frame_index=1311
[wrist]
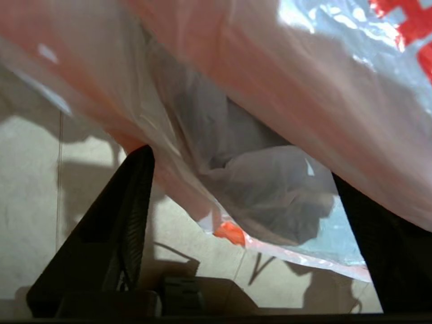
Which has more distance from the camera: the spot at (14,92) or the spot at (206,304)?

the spot at (206,304)

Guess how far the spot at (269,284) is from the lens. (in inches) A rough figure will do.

about 23 inches

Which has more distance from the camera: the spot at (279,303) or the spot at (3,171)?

the spot at (279,303)

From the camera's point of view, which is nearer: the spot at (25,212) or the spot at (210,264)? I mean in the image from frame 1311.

the spot at (25,212)

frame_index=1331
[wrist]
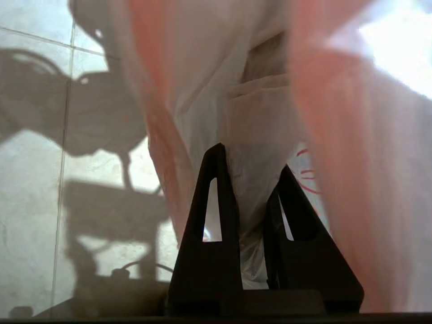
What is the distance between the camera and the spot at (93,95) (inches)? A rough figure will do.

about 14 inches

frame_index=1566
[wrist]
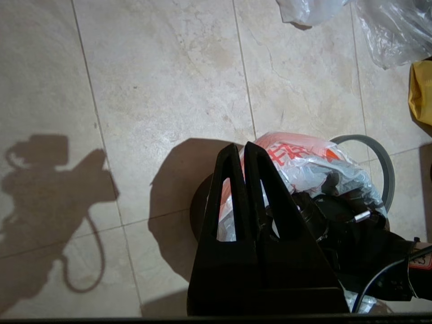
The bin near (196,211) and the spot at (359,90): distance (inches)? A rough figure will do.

about 20 inches

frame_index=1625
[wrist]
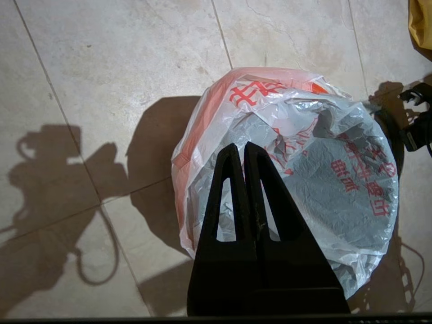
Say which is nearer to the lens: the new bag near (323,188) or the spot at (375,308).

the new bag near (323,188)

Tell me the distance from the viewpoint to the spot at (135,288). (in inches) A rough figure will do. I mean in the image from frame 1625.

about 21 inches

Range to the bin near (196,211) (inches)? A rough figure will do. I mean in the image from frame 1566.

about 23 inches

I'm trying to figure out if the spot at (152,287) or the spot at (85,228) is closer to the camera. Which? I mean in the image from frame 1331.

the spot at (85,228)

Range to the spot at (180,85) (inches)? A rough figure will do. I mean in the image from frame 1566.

about 23 inches

